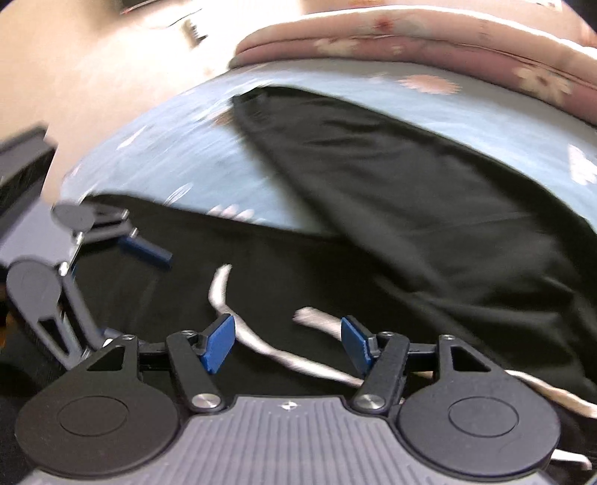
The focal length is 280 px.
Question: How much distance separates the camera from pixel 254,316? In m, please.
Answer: 0.236

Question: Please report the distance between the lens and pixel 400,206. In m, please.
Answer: 0.272

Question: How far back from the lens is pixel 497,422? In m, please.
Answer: 0.043

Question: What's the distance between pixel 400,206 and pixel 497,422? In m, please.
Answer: 0.255

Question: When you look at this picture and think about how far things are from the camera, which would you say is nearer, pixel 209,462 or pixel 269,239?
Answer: pixel 209,462

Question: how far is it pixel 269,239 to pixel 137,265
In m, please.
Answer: 0.177

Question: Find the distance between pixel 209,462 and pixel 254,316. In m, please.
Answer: 0.197

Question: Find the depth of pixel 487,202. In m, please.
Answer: 0.243

